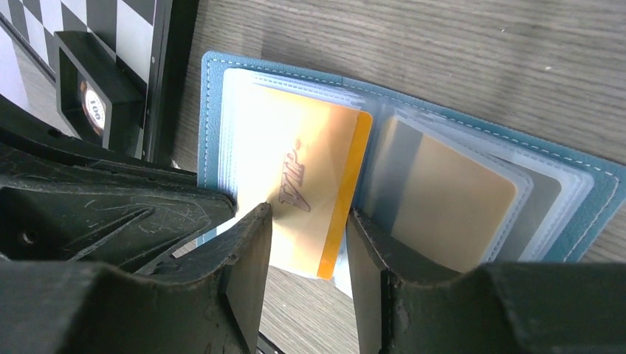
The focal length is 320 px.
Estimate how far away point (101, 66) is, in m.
0.20
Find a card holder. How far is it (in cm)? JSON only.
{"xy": [381, 101], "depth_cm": 12.3}
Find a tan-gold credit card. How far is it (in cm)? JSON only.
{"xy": [305, 134], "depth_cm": 12.8}
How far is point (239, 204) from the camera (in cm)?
15.4
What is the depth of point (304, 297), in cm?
20.2
